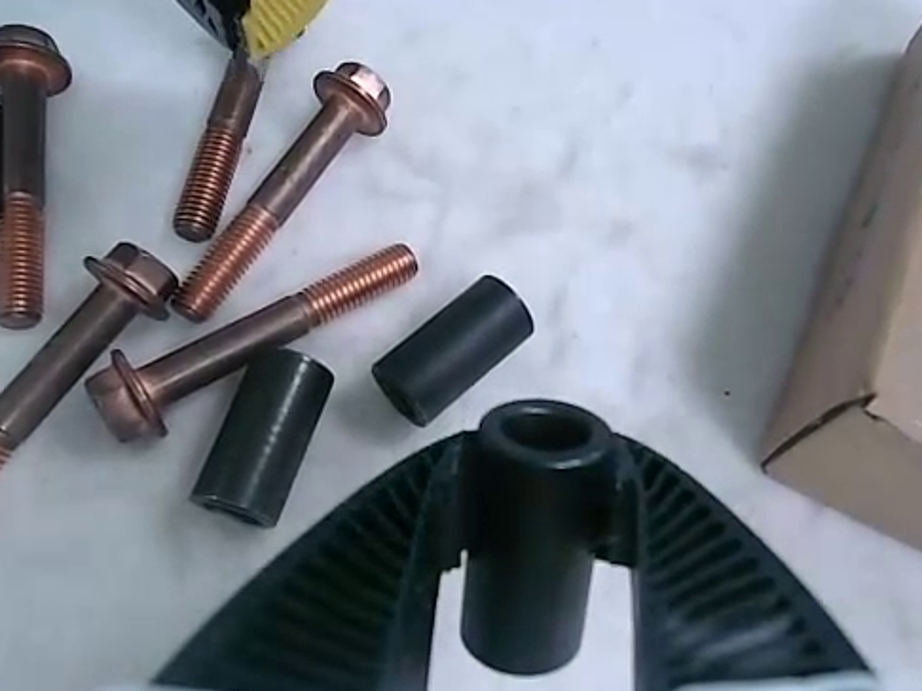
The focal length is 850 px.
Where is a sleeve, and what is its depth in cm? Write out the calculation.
Position in the image: (535, 562)
Edges: (546, 673), (551, 402)
Apparent size = √((551 - 546)² + (673 - 402)²) = 271 px
Physical size ≈ 4.2 cm
Distance from the camera = focal length × physical size / apparent size = 850 × 4.2 / 271 = 13.2 cm
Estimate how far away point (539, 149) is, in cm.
23.2
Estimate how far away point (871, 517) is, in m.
0.20
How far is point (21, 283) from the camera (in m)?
0.19
